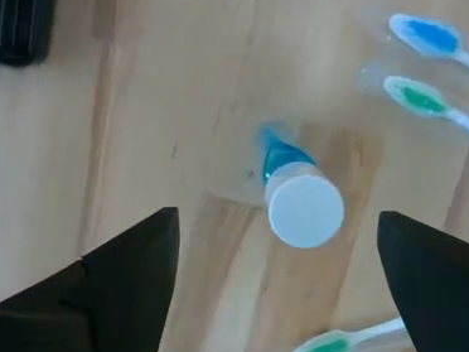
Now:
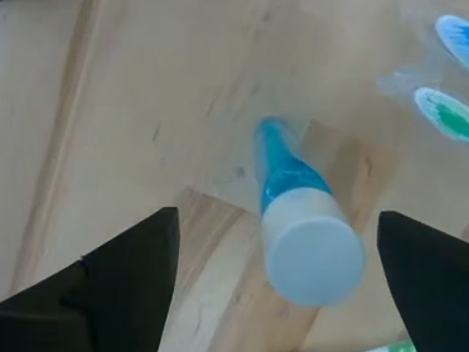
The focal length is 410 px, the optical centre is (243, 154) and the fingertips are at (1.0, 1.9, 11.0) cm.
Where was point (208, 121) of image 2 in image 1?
[216, 135]
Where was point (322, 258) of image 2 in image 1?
[314, 208]
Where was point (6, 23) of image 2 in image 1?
[45, 81]
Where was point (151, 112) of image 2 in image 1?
[168, 135]
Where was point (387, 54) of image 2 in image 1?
[355, 55]
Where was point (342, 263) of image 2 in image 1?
[330, 210]
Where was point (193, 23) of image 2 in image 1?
[192, 56]
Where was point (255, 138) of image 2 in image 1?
[257, 142]
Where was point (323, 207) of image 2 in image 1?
[307, 172]
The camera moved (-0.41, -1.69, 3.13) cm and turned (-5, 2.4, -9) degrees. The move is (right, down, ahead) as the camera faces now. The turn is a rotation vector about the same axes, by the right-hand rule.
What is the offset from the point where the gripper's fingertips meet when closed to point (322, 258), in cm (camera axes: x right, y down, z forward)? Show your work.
In image 1: (314, 208)
Lens distortion: small
Corrected for the turn = (314, 208) rotated by (5, -2.4, 9) degrees = (290, 181)
Parallax in y = 181 - 258 = -77 px
Pixels from centre = 181 - 154 = 27 px
Depth = (focal length * move down - pixels from centre * move ahead) / parallax = (410 * (-1.69) - 27 * 3.13) / (-77) = (-692.9 - 84.51) / (-77) = -777.41 / (-77) = 10.1 cm
Right of the camera = (x - centre x) * depth / focal length = (322 - 243) * 10.1 / 410 = 1.9 cm
Down from the camera = (y - centre y) * depth / focal length = (258 - 154) * 10.1 / 410 = 2.6 cm
Offset = (right, down, depth) - fingertips = (1.9, 2.6, 10.1) - (1.0, 1.9, 11.0) = (0.9, 0.7, -0.9) cm
If I closed now, would that point be between the fingertips? yes
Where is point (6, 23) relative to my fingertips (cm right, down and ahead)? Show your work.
In image 1: (45, 81)
Lens distortion: small
Corrected for the turn = (45, 81) rotated by (5, -2.4, 9) degrees = (36, 8)
Parallax in x = 36 - 6 = 30 px
Pixels from centre = 36 - 243 = -207 px
Depth = (focal length * move right - pixels from centre * move ahead) / parallax = (410 * (-0.41) - (-207) * 3.13) / 30 = (-168.1 - (-647.91)) / 30 = 479.81 / 30 = 16.0 cm
Right of the camera = (x - centre x) * depth / focal length = (6 - 243) * 16.0 / 410 = -9.2 cm
Down from the camera = (y - centre y) * depth / focal length = (23 - 154) * 16.0 / 410 = -5.1 cm
Offset = (right, down, depth) - fingertips = (-9.2, -5.1, 16.0) - (1.0, 1.9, 11.0) = (-10.2, -7.0, 5.0) cm
If I closed now, would that point be between the fingertips? no
